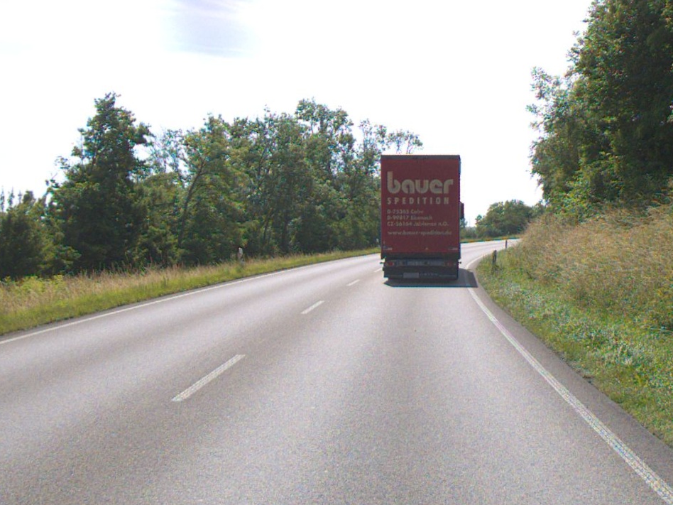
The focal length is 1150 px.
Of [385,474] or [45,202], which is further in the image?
[45,202]

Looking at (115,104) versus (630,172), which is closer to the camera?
(630,172)

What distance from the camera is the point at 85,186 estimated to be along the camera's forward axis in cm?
7271

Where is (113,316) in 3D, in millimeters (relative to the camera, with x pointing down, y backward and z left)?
(1179, -22611, 4289)

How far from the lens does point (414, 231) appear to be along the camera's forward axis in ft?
118

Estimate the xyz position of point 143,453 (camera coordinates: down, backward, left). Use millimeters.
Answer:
(1349, -8232, 1353)

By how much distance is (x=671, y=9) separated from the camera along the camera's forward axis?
27.0 m

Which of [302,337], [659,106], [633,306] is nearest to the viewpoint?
[302,337]

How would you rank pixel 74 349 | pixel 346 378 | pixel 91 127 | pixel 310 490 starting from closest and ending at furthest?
pixel 310 490 → pixel 346 378 → pixel 74 349 → pixel 91 127

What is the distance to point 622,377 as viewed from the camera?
12.4m

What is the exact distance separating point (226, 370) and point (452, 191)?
23.2 metres

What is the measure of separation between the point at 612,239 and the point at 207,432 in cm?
1852

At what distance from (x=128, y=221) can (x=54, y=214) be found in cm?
694

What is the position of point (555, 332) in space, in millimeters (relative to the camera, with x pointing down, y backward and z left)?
(1182, -17646, -3407)

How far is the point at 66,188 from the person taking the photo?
7296cm

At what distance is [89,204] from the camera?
72264 millimetres

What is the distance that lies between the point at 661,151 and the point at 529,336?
1894 centimetres

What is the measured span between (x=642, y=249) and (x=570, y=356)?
7.70 m

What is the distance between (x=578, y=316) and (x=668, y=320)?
1.80m

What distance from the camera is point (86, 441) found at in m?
8.73

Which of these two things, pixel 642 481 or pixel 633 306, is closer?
pixel 642 481

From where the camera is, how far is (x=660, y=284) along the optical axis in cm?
1805

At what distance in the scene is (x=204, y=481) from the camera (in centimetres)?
732
